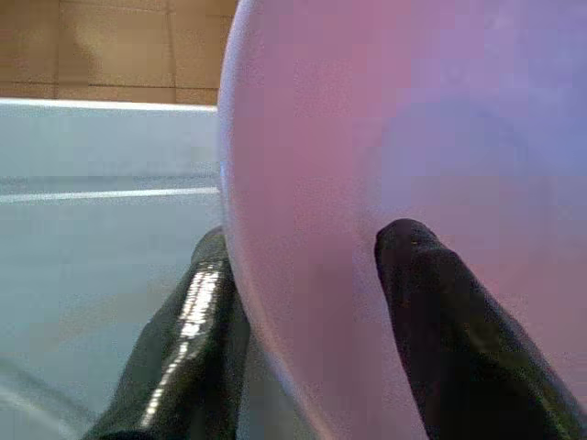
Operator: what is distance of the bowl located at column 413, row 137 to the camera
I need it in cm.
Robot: 12.1 cm
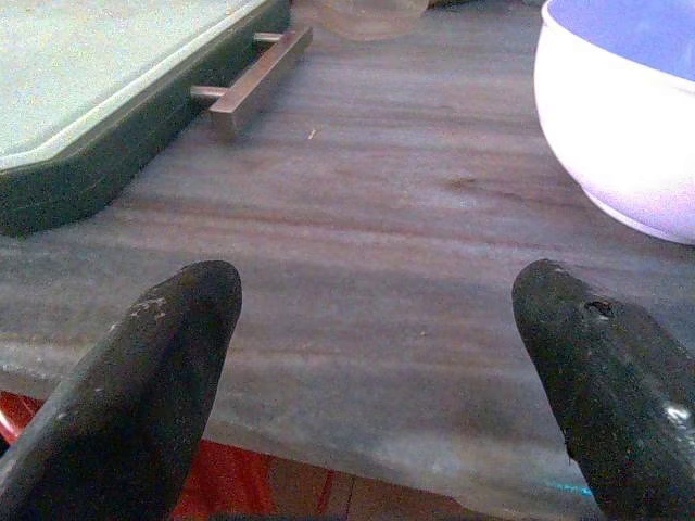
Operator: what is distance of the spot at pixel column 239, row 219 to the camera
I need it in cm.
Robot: 15.7 cm
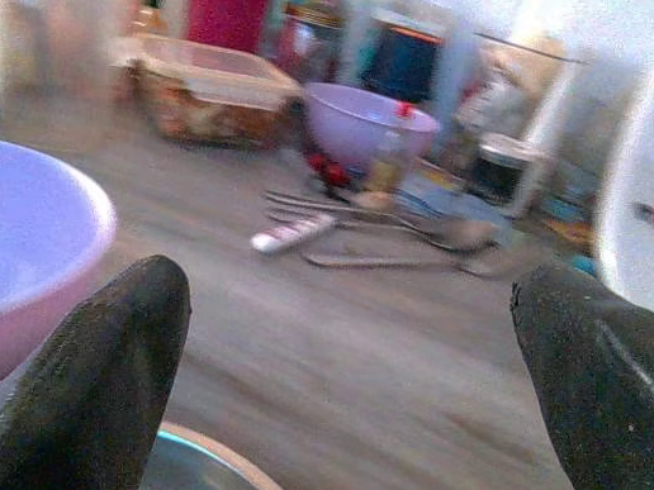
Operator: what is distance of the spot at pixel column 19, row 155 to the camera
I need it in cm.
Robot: 22.1 cm
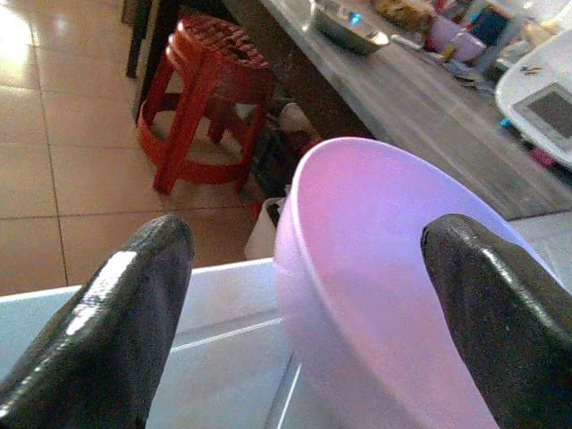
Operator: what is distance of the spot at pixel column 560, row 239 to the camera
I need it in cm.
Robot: 40.9 cm
